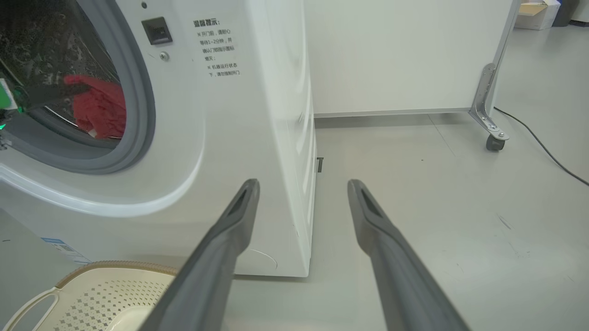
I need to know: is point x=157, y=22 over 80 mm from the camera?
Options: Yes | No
Yes
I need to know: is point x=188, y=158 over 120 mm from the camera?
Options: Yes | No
Yes
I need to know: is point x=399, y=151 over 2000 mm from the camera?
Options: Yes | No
No
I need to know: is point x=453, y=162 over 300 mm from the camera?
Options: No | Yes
Yes
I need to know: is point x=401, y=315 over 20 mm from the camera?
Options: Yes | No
Yes
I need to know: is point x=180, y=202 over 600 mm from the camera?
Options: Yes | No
No
